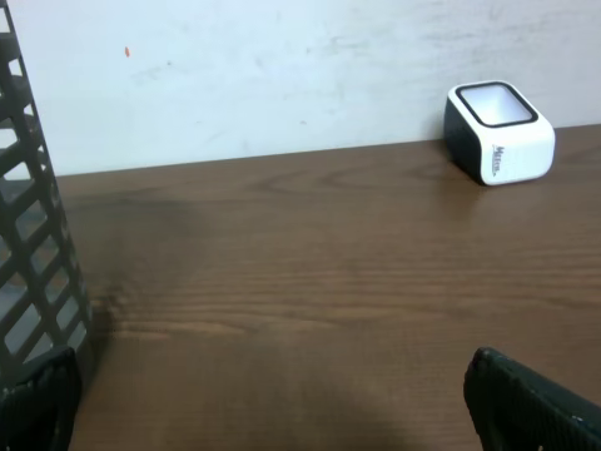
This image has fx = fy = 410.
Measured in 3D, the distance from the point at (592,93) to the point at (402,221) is thirty-nine centimetres.
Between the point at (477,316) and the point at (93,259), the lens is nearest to the point at (477,316).
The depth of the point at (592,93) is sixty centimetres.
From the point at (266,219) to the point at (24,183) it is twenty-eight centimetres.
